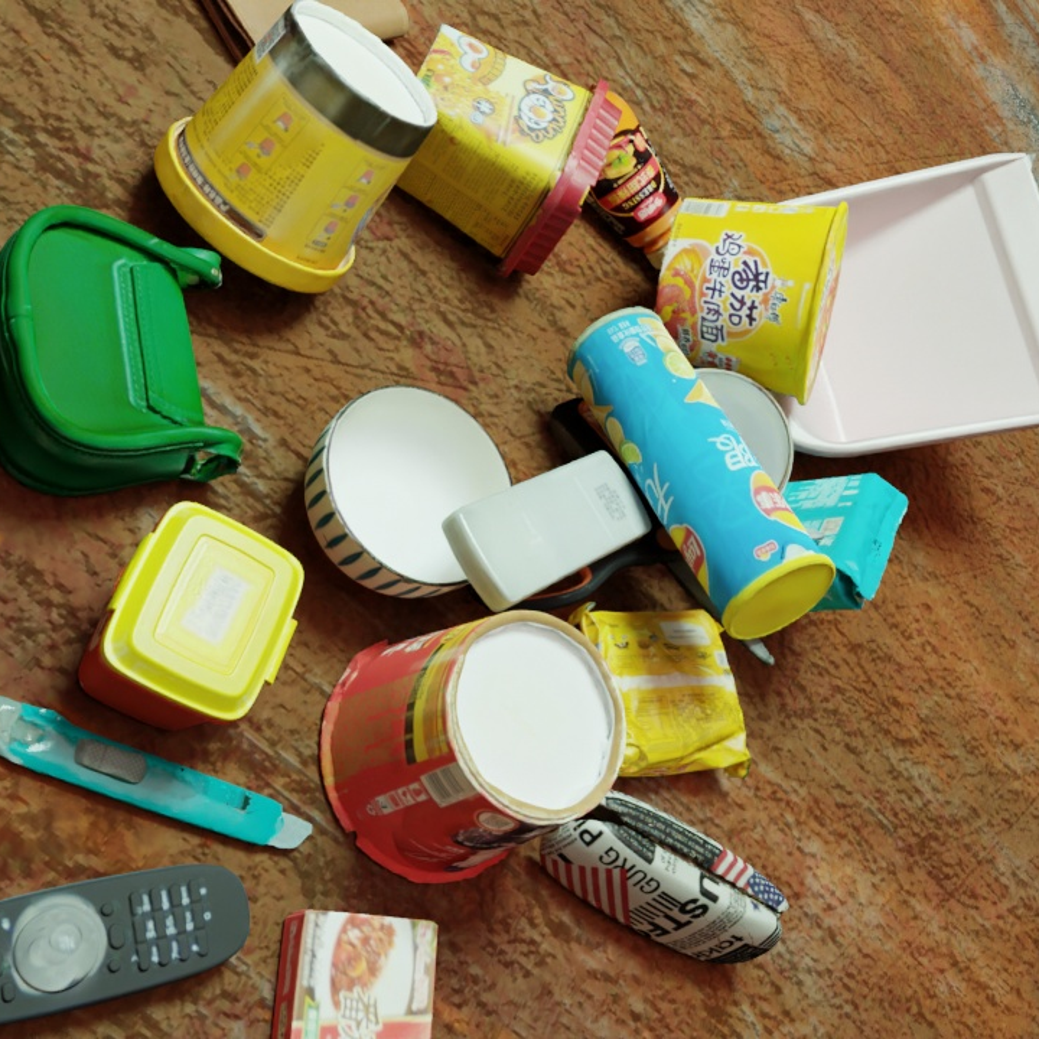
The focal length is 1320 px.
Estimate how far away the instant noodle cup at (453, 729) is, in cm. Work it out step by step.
Edge pixels: (318, 746), (624, 746)
Physical span across the line of sight: about 16.0 cm
Span in pixels = 624 - 318 = 306 px
Depth = focal length * physical span / span in pixels = 1320 * 16.0 / 306 = 69.0 cm
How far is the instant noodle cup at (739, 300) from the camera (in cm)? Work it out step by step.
Edge pixels: (805, 203), (805, 403)
Physical span across the line of sight: about 13.6 cm
Span in pixels = 403 - 203 = 200 px
Depth = focal length * physical span / span in pixels = 1320 * 13.6 / 200 = 89.8 cm
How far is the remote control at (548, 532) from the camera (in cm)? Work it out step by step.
Edge pixels: (461, 569), (630, 479)
Physical span across the line of sight: about 10.7 cm
Span in pixels = sqrt((630 - 461)^2 + (569 - 479)^2) = 191 px
Depth = focal length * physical span / span in pixels = 1320 * 10.7 / 191 = 73.9 cm
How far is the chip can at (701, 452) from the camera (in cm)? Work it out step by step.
Edge pixels: (592, 322), (793, 621)
Physical span across the line of sight: about 21.6 cm
Span in pixels = sqrt((793 - 592)^2 + (621 - 322)^2) = 360 px
Depth = focal length * physical span / span in pixels = 1320 * 21.6 / 360 = 79.2 cm
